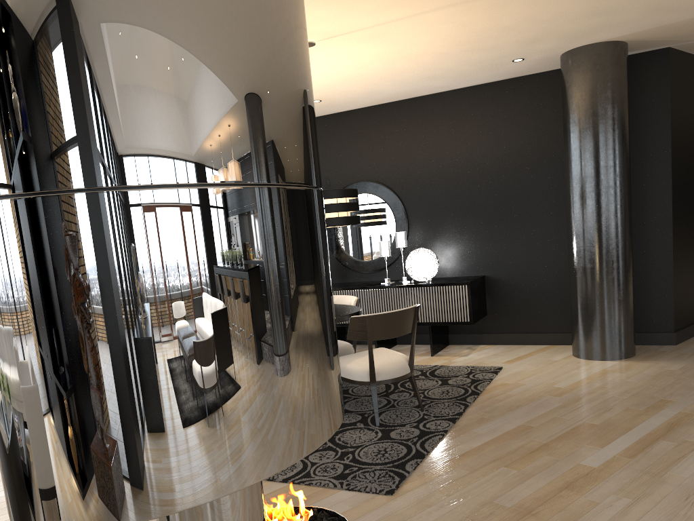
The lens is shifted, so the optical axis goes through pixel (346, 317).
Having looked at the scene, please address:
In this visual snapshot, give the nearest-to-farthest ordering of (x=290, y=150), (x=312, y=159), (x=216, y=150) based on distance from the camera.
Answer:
1. (x=216, y=150)
2. (x=290, y=150)
3. (x=312, y=159)

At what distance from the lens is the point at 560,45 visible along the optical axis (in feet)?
16.4

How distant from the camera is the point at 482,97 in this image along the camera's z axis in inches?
243

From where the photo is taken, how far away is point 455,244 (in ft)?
21.5

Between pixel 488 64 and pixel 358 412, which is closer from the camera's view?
pixel 358 412

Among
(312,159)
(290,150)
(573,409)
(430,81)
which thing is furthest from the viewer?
(430,81)

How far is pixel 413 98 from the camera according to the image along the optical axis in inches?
255

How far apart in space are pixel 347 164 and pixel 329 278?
572cm

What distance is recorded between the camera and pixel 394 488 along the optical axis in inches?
125

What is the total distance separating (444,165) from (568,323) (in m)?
2.12

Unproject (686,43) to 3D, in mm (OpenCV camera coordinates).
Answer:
(3018, -2438, 5312)

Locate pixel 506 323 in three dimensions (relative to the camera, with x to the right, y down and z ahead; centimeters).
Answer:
(172, 7, 645)

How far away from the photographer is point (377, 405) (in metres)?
4.19

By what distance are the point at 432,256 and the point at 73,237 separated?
5.39 meters

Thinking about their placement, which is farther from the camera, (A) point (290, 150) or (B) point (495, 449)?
(B) point (495, 449)

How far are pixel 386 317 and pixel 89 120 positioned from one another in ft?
10.5

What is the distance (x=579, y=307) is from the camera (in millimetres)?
5498

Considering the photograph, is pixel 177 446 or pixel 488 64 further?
pixel 488 64

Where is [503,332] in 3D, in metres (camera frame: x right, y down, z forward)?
(1.69, 0.16, 6.48)

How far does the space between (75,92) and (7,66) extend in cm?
10

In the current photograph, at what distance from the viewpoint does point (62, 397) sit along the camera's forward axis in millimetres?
1027

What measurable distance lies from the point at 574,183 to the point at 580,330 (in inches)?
52.6

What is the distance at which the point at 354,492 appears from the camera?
3197 mm
